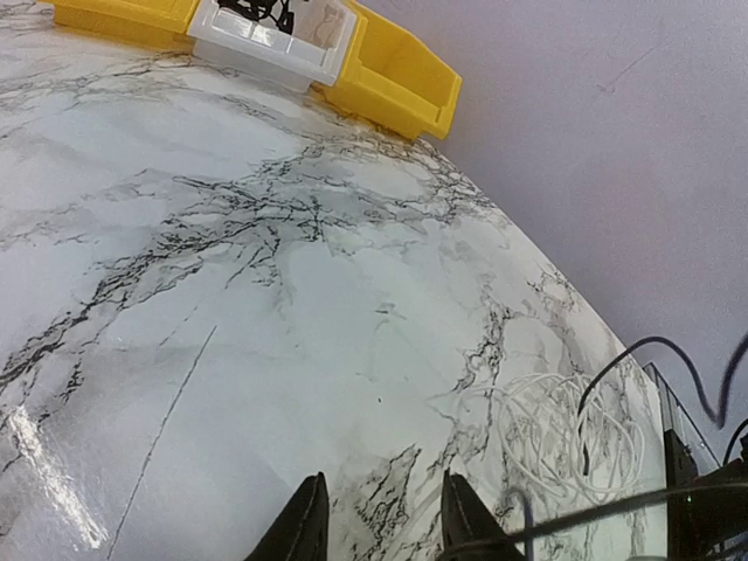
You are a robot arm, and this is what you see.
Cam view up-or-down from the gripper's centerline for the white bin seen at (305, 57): up
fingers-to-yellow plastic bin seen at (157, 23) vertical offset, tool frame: up: 0.169 m
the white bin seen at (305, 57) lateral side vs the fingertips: left
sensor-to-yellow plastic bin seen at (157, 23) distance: 0.198 m
